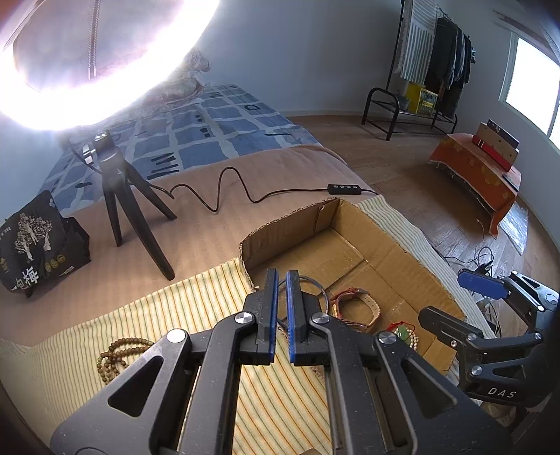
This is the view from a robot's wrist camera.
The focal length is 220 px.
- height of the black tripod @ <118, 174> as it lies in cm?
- ~18 centimetres
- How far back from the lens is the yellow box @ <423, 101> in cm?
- ~147 centimetres
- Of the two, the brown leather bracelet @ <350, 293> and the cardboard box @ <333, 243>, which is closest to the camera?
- The brown leather bracelet
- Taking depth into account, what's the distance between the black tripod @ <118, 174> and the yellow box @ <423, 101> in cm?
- ~226 centimetres
